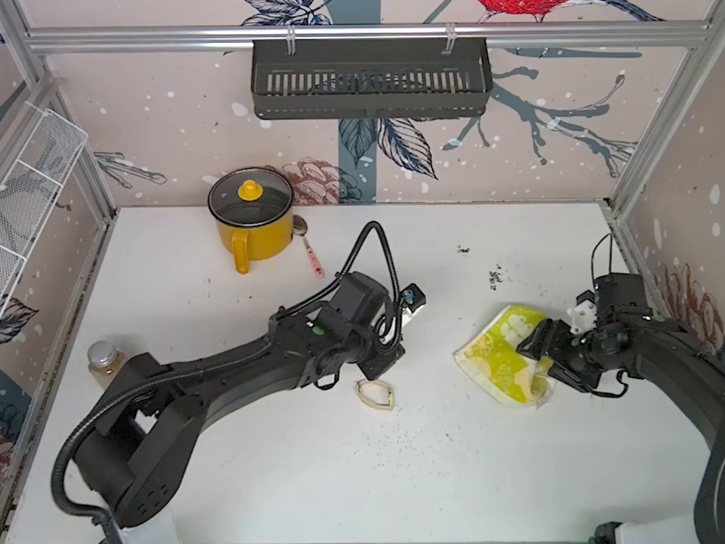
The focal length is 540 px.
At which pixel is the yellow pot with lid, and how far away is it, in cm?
(251, 207), 110.4 cm
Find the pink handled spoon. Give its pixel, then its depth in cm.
(299, 225), 118.7 cm
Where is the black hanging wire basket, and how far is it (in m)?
(367, 81), 1.062 m
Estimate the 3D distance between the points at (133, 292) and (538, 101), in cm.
90.1
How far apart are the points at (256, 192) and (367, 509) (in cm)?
60.8
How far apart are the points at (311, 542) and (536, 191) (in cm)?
88.2
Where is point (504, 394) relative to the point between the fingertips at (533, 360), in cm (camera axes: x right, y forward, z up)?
-4.6, 0.4, -5.8
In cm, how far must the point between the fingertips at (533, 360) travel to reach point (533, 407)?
9.0
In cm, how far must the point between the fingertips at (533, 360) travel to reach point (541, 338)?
9.4
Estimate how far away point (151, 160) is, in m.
1.176
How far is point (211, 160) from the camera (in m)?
1.176
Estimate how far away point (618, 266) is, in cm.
113.7
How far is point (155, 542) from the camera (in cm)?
58.1
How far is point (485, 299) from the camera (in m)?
1.062
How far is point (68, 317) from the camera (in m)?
1.110
